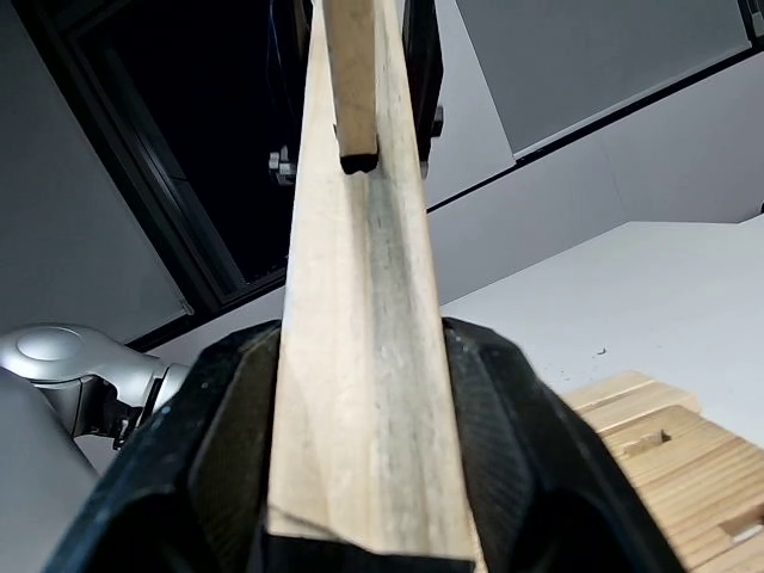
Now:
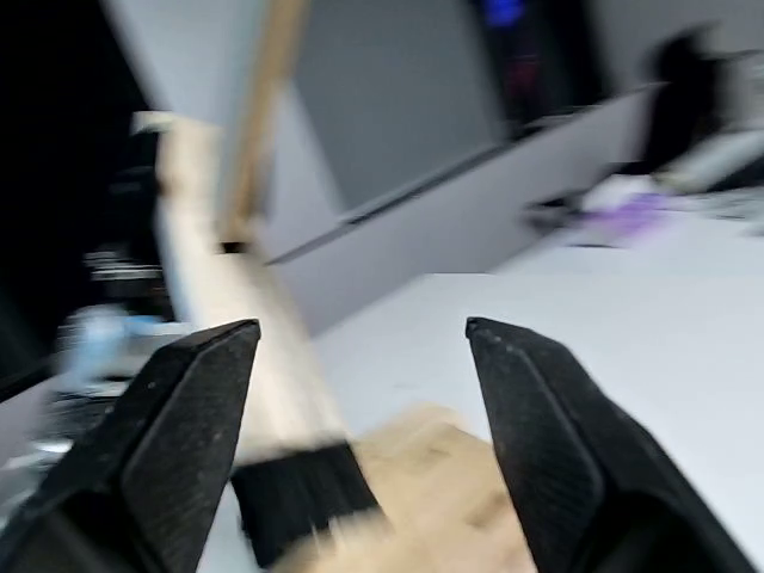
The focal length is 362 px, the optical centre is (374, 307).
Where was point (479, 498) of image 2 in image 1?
[728, 498]
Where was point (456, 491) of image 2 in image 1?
[692, 484]
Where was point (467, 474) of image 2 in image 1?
[709, 468]
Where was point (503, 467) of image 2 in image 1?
on the gripper
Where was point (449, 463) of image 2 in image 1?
[680, 450]
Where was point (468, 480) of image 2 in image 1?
[711, 475]
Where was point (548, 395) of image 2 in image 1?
on the gripper
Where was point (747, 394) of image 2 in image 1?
out of view
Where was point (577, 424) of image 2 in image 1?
on the gripper
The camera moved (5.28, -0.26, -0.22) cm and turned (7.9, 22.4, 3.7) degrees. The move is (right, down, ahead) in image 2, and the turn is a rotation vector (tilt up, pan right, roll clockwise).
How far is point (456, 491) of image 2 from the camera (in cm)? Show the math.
Same point in image 1: (692, 484)
Lens distortion: small
Corrected for the turn = (692, 484) rotated by (-7.9, -22.4, -3.7) degrees = (519, 488)
Parallax in x = 519 - 456 = 63 px
Pixels from centre = 519 - 374 = 145 px
Depth = (focal length · move right - pixels from centre · move ahead) / parallax = (362 · 5.28 - 145 · (-0.22)) / 63 = (1911.36 - (-31.9)) / 63 = 1943.26 / 63 = 30.8 cm
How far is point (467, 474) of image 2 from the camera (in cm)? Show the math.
Same point in image 1: (709, 468)
Lens distortion: small
Corrected for the turn = (709, 468) rotated by (-7.9, -22.4, -3.7) degrees = (528, 471)
Parallax in x = 528 - 467 = 61 px
Pixels from centre = 528 - 374 = 154 px
Depth = (focal length · move right - pixels from centre · move ahead) / parallax = (362 · 5.28 - 154 · (-0.22)) / 61 = (1911.36 - (-33.88)) / 61 = 1945.24 / 61 = 31.9 cm
